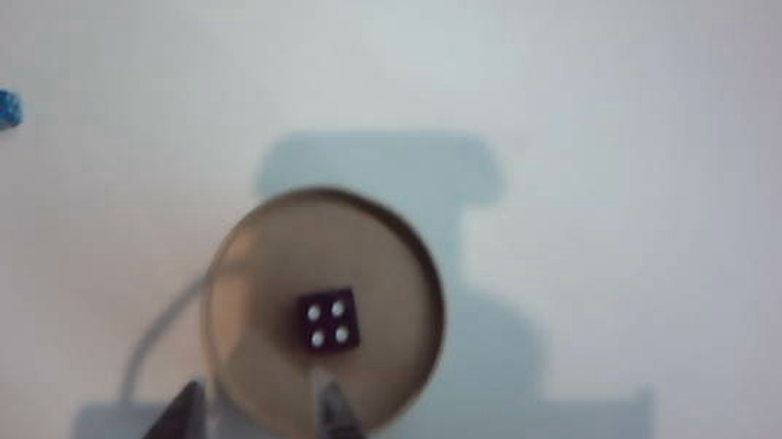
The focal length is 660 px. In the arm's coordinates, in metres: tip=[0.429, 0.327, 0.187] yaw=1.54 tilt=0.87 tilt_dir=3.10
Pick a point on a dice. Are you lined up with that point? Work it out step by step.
Dice: at (328, 320)
Going straight down, the gripper lands at: (280, 369)
Gap right in the picture: about 0.010 m
Gap up in the picture: about 0.009 m
Picture right, in the arm's axes = (cos(yaw), sin(yaw)) = (cos(1.54), sin(1.54)) = (0.031, 1.000)
Picture up, in the arm's axes = (-sin(yaw), cos(yaw)) = (-1.000, 0.031)
Move = gap right * picture right + gap up * picture up = 0.010 * (0.031, 1.000) + 0.009 * (-1.000, 0.031) = (-0.009, 0.010) m
Goal = tip + move = (0.429, 0.327) + (-0.009, 0.010) = (0.420, 0.337) m
Length of the move = sqrt((-0.009)^2 + 0.010^2) = 0.013 m
Lined up (within 0.02 m)? 0.013 < 0.02, so yes
